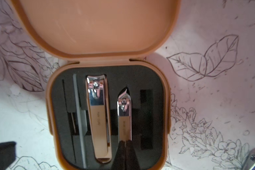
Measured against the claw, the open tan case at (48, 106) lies left.
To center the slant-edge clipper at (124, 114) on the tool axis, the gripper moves 2 mm left and 21 mm up.
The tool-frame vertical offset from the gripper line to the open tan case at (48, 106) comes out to 27 mm up.
